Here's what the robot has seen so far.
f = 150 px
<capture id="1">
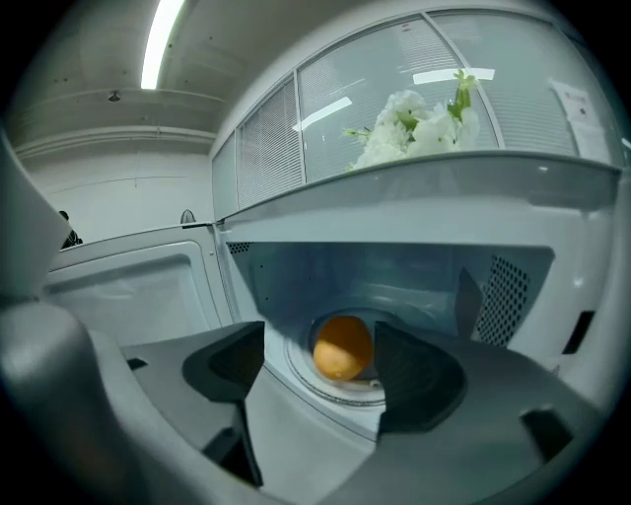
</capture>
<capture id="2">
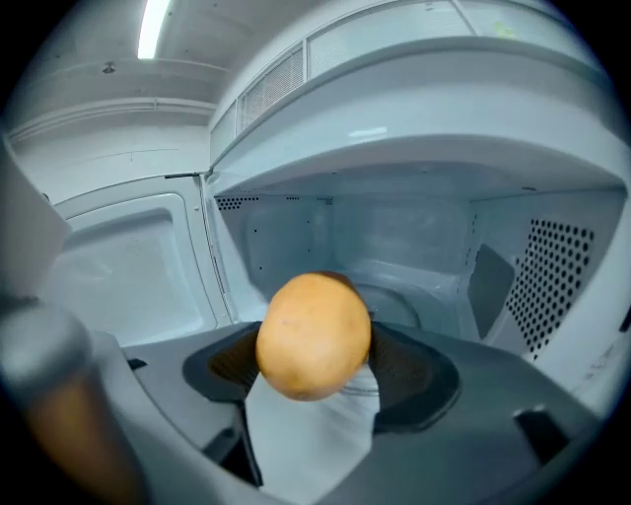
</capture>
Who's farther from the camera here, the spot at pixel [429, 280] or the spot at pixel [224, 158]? In this photo, of the spot at pixel [429, 280] and the spot at pixel [224, 158], the more distant one is the spot at pixel [429, 280].
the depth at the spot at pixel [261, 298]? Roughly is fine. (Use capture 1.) The spot at pixel [261, 298] has a depth from the camera of 244 mm.
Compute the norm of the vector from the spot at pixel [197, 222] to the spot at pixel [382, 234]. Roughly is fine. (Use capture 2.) The spot at pixel [197, 222] and the spot at pixel [382, 234] sit about 328 mm from each other.
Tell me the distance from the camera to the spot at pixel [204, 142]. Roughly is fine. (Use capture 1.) The depth at the spot at pixel [204, 142] is 1915 mm.
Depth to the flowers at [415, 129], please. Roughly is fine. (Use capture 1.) From the lens, the flowers at [415, 129] are about 93 mm away.
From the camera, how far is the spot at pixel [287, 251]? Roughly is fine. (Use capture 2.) Looking through the camera, the spot at pixel [287, 251] is about 274 mm away.
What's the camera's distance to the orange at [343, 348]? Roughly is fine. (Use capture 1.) The orange at [343, 348] has a depth from the camera of 139 mm.
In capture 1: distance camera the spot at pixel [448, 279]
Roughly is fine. The z-distance from the camera to the spot at pixel [448, 279] is 246 mm.
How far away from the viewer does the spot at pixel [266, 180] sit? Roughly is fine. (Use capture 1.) The spot at pixel [266, 180] is at a depth of 1222 mm.
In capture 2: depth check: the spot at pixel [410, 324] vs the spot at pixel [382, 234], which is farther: Looking at the spot at pixel [410, 324] and the spot at pixel [382, 234], the one further back is the spot at pixel [382, 234].
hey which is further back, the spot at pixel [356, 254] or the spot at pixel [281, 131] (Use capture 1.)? Checking the spot at pixel [356, 254] against the spot at pixel [281, 131], the farther from the camera turns out to be the spot at pixel [281, 131].
